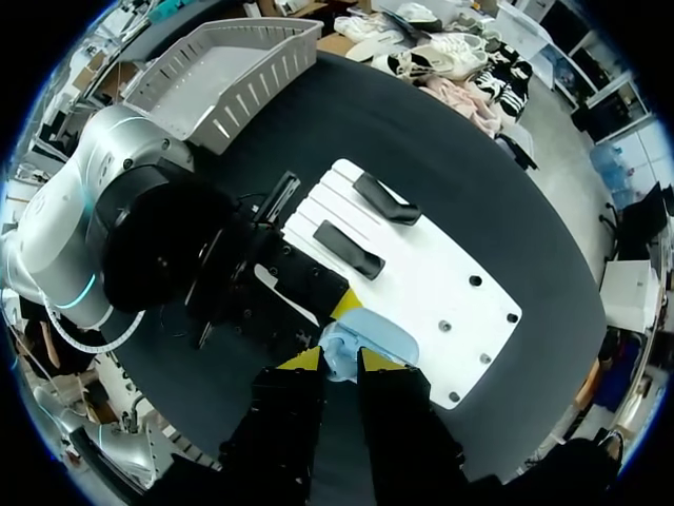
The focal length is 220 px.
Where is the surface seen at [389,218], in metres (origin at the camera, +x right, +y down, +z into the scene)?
(0.046, -0.045, 0.211)

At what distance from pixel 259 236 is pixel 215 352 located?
0.688 feet

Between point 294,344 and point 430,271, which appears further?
point 430,271

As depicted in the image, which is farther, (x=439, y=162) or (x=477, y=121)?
(x=477, y=121)

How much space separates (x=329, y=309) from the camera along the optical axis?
117 millimetres

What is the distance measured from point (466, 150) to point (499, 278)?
16.9 cm

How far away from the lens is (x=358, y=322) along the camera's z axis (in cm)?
10.3

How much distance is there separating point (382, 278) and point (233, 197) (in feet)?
0.649

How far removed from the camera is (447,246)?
219 millimetres

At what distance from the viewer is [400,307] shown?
0.722 ft

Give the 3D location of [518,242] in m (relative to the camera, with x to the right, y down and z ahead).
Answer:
(0.232, -0.029, 0.223)

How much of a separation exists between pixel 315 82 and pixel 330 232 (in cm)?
23.6

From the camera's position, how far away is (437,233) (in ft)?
0.721

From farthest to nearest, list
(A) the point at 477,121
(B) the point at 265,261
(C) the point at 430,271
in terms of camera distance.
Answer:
(A) the point at 477,121
(C) the point at 430,271
(B) the point at 265,261

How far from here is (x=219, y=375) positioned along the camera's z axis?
234mm

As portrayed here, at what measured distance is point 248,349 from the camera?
0.233m

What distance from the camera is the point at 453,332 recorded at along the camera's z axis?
217mm

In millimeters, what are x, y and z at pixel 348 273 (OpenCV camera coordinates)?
(6, 9, 223)

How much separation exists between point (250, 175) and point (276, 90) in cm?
13.7

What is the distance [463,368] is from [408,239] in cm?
16.9

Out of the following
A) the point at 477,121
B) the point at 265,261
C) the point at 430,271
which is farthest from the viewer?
the point at 477,121

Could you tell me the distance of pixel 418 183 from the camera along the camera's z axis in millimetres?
229
